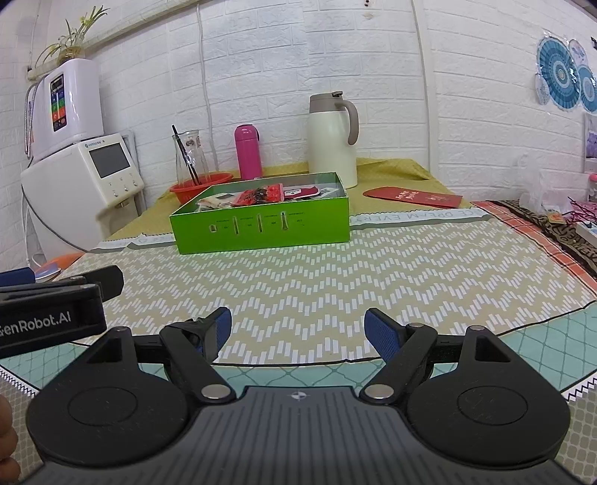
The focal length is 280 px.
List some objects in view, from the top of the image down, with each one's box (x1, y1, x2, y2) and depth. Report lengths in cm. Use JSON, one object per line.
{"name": "white thermal jug", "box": [307, 91, 359, 188], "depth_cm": 65.6}
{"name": "pink thermos bottle", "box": [235, 124, 262, 180], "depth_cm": 70.4}
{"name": "glass pitcher", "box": [172, 129, 212, 187], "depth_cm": 70.3}
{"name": "green box", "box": [170, 172, 350, 254], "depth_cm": 39.5}
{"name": "red packet", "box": [232, 184, 284, 206], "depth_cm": 47.2}
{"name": "red packet", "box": [363, 187, 462, 208], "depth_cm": 53.6}

